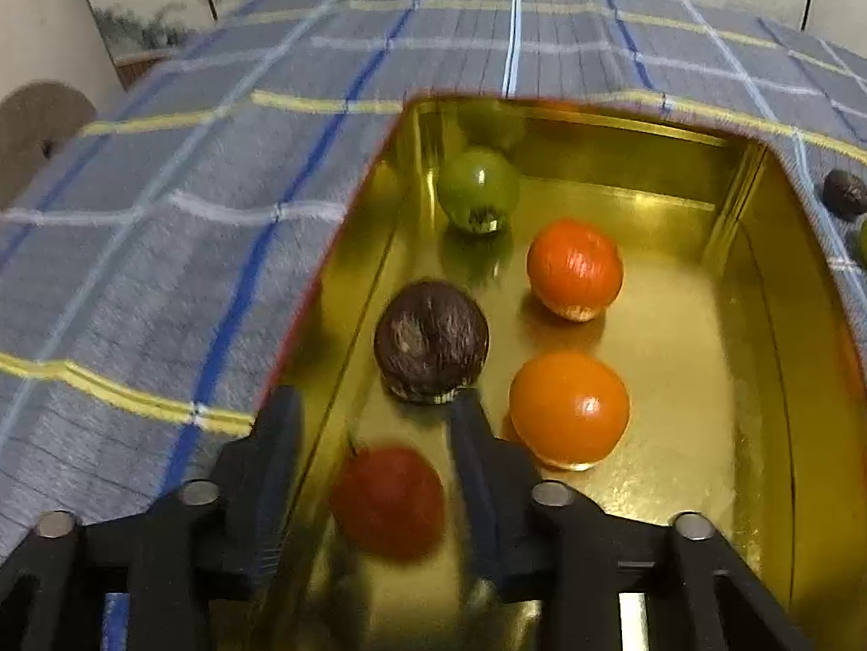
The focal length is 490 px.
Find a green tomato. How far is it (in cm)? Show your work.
Pixel: (478, 190)
Edges: (478, 146), (478, 238)
Apparent size = 238 - 146 = 92 px
Real size ≈ 4.0 cm
Distance from the camera = focal length × real size / apparent size = 490 × 4.0 / 92 = 21.3 cm
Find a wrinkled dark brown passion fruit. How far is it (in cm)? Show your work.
Pixel: (432, 340)
Edges: (376, 361), (486, 321)
Apparent size = √((486 - 376)² + (361 - 321)²) = 117 px
Real size ≈ 3.9 cm
Distance from the camera = focal length × real size / apparent size = 490 × 3.9 / 117 = 16.3 cm
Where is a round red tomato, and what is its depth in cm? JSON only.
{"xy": [388, 503], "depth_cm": 12.3}
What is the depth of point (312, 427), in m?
0.153
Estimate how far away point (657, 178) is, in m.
0.206
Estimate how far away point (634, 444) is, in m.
0.143
